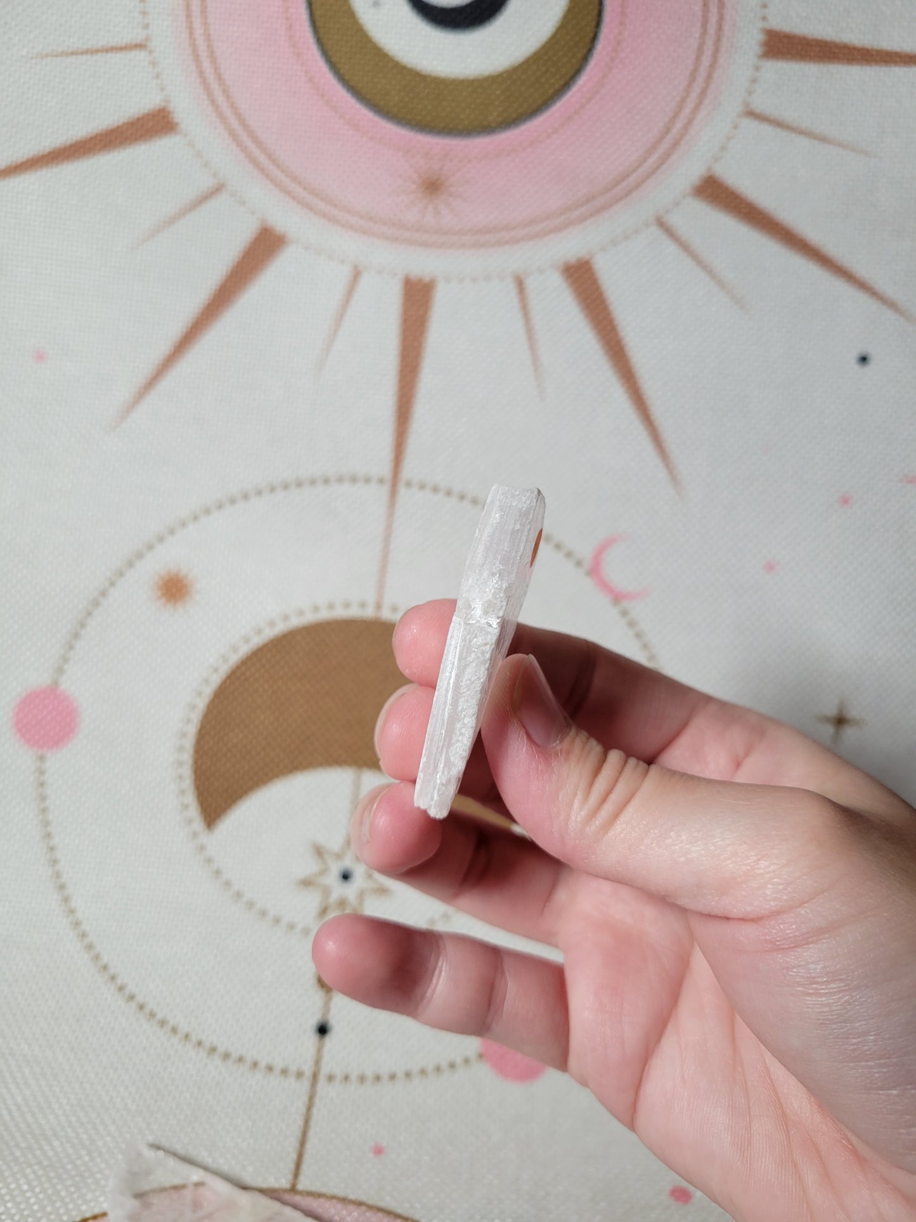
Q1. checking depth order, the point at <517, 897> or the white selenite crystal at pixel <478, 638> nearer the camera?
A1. the white selenite crystal at pixel <478, 638>

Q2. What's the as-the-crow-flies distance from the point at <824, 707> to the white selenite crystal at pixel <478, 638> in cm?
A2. 11 cm

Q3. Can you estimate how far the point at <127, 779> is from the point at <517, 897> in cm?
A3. 9 cm

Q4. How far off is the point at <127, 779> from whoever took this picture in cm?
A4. 28 cm

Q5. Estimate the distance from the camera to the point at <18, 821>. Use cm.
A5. 28 cm

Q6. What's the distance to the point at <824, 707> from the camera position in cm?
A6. 28 cm

